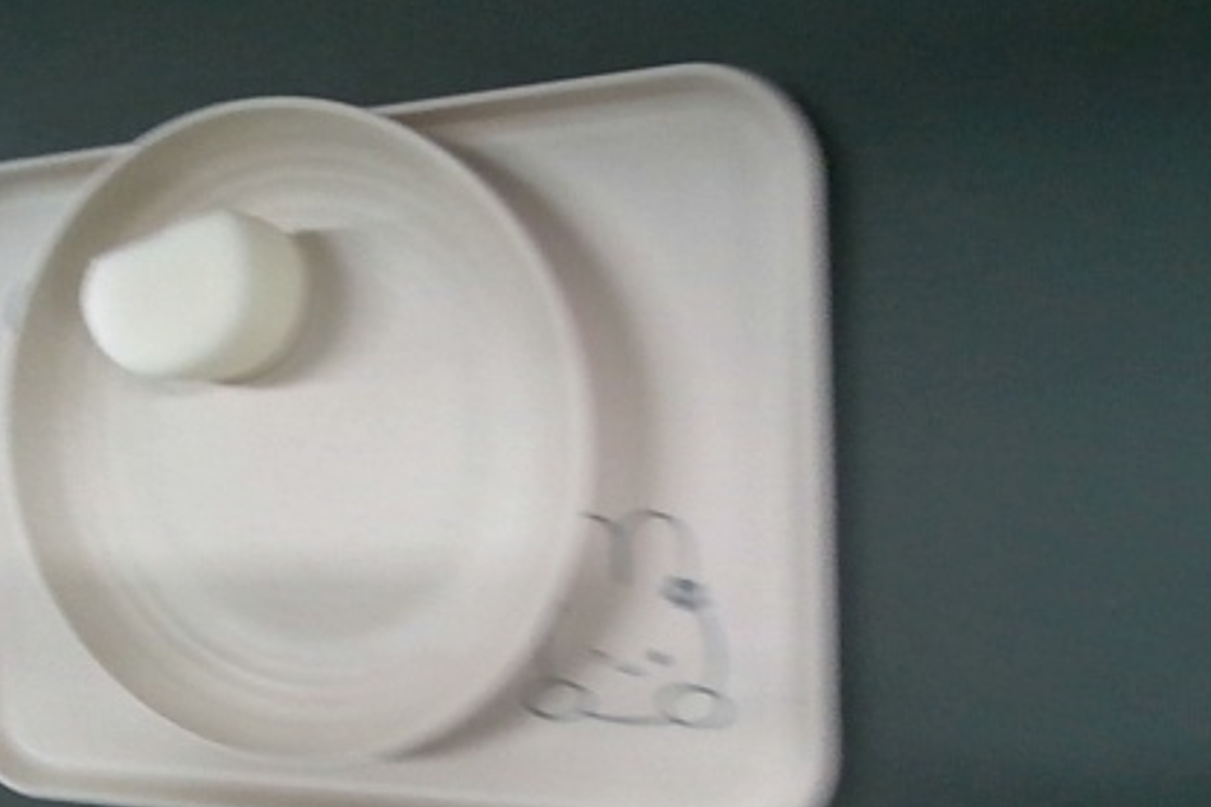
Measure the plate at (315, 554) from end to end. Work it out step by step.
Physical size ≈ 20.5 cm
Opposite edges: (298, 100), (298, 756)
Apparent size = 756 - 100 = 656 px
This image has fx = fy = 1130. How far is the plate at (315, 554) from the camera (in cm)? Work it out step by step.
Depth = focal length × physical size / apparent size = 1130 × 20.5 / 656 = 35.3 cm
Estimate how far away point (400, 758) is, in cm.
35.7
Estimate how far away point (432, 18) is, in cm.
33.1
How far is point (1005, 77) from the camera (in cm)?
28.3
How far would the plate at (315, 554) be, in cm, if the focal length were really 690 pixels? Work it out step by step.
Depth = focal length × physical size / apparent size = 690 × 20.5 / 656 = 21.6 cm
